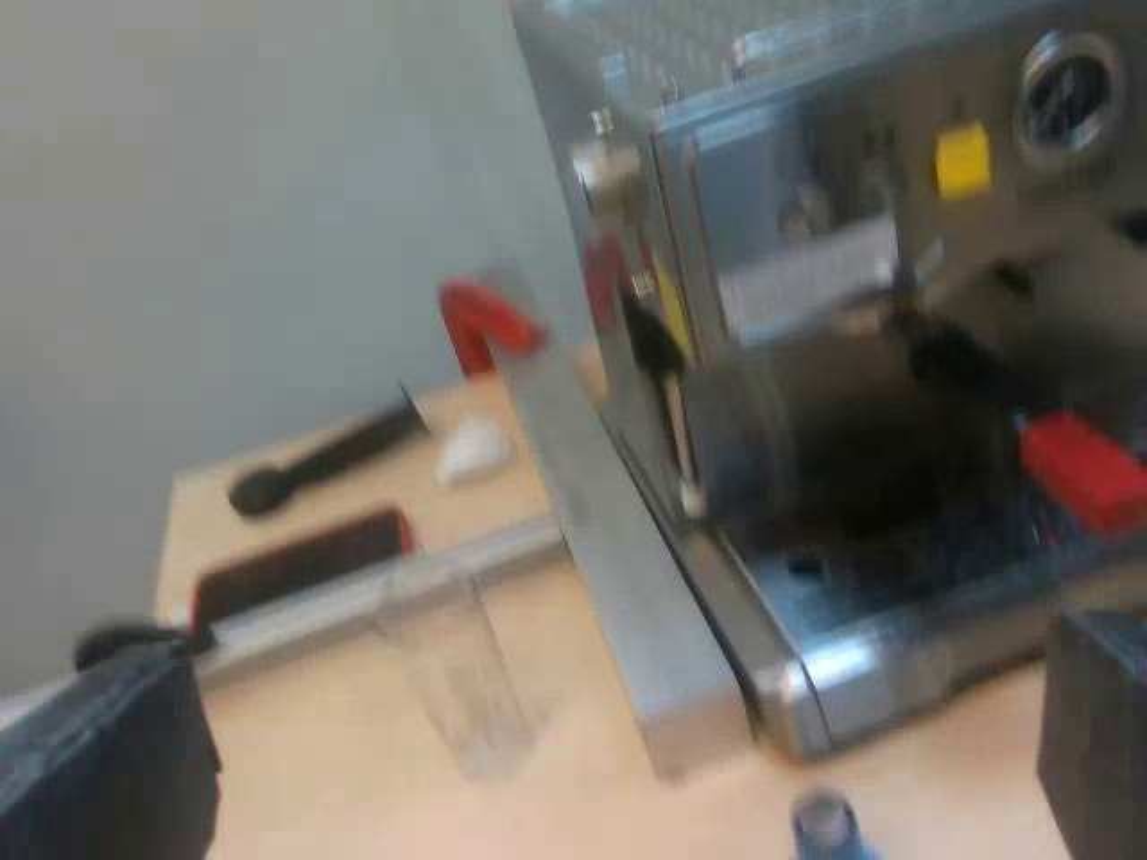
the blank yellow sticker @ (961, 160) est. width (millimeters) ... 22
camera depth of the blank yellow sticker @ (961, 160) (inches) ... 15
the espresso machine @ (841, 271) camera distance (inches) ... 16
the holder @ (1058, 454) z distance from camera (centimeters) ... 38
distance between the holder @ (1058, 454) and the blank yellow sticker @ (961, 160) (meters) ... 0.11
